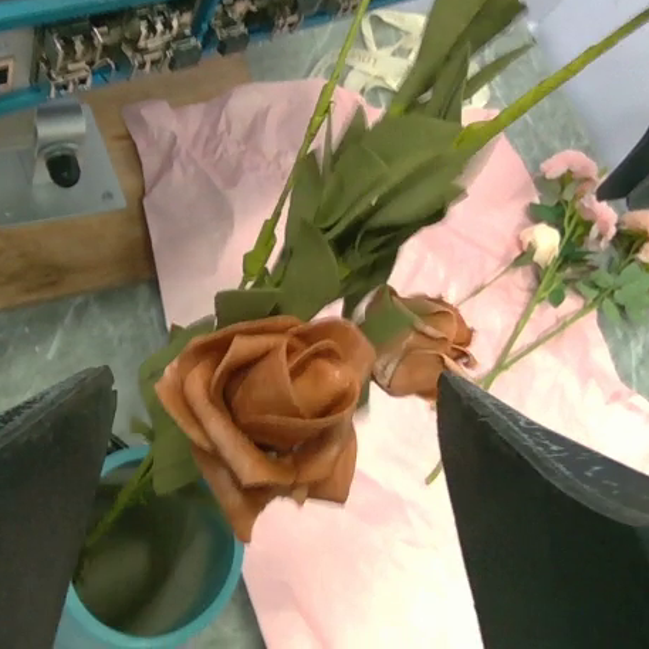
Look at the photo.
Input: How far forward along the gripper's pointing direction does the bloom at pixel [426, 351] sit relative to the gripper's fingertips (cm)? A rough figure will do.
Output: 4
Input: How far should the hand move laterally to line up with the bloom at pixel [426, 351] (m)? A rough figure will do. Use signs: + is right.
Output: 0.05
